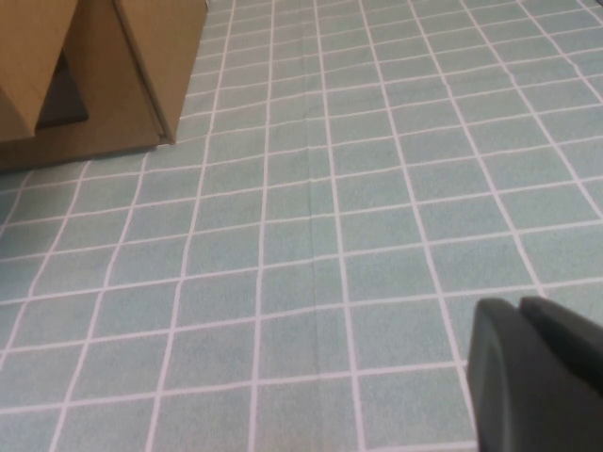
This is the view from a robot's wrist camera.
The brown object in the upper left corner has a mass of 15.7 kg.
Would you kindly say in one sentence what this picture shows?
It shows a bare teal surface with a grid of pale lines, with a brown box-like object at the upper left and part of a dark gripper at the lower right.
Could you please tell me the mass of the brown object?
It is 15.7 kg.
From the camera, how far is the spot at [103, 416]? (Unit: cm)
27.5
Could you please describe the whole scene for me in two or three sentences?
A mostly empty, pale teal surface marked with a grid of light pinkish lines fills most of the view. A brown, box-like object with angled panels stands in the upper left corner. Part of a dark, blurry gripper shows at the lower right edge.
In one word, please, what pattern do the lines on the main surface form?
Grid
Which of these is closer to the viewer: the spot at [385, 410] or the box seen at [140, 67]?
spot at [385, 410]
